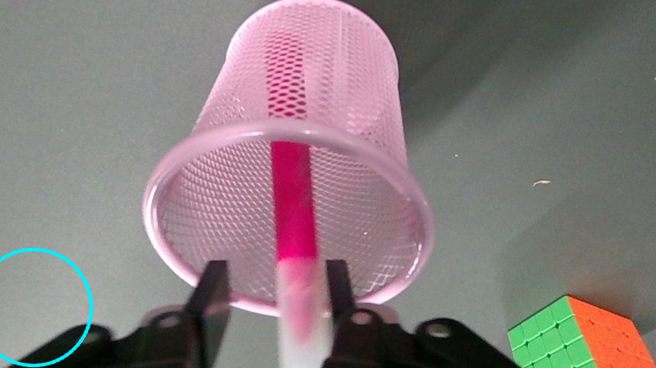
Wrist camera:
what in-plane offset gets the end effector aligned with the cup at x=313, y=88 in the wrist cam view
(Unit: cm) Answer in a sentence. It needs 1.3 centimetres right and 7.9 centimetres up.
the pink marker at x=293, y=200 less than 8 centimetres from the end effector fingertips Yes.
